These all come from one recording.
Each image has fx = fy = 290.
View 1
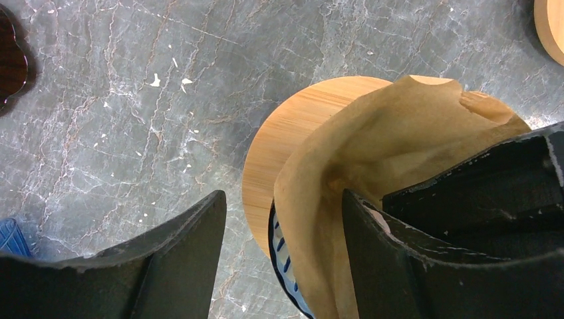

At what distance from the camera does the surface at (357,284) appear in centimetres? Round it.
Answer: 12 cm
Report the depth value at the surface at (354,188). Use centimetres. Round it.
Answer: 15 cm
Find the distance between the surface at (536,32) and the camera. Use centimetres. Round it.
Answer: 26 cm
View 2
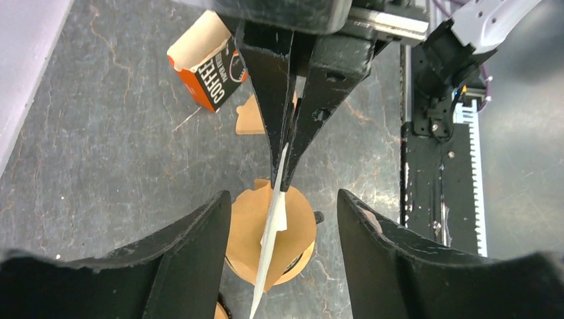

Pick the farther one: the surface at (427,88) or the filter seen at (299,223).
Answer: the surface at (427,88)
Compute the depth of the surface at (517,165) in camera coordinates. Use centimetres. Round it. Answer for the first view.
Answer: 9 cm
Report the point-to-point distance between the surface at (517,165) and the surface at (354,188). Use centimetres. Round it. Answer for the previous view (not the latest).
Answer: 7 cm
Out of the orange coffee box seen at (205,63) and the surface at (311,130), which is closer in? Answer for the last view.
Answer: the surface at (311,130)
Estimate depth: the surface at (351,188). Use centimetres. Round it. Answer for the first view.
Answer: 15 cm
